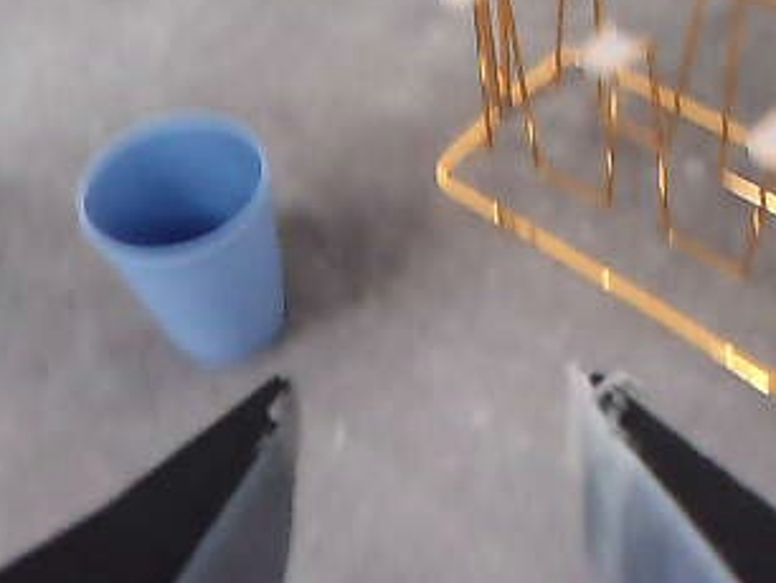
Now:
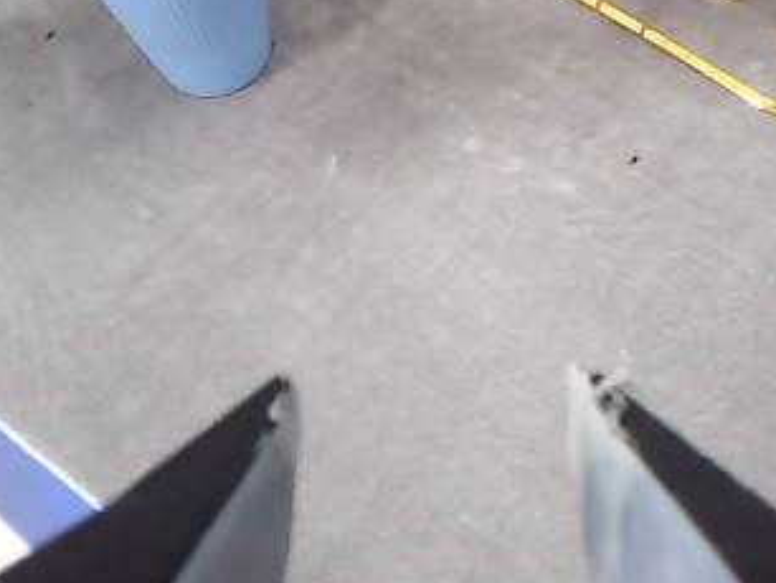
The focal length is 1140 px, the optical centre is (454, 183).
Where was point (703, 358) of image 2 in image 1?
out of view
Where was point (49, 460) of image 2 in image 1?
out of view
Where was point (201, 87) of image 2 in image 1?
[213, 353]
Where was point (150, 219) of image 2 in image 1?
hidden
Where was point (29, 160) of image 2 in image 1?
[37, 428]
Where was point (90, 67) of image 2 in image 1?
[105, 332]
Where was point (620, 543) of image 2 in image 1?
on the gripper
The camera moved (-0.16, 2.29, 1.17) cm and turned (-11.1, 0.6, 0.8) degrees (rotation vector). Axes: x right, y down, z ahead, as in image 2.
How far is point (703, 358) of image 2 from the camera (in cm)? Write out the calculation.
Same point in image 1: out of view, so can't triangulate
Depth by eye ≈ 46.5 cm
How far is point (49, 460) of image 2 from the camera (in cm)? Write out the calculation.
Same point in image 1: out of view, so can't triangulate
Depth by eye ≈ 46.7 cm
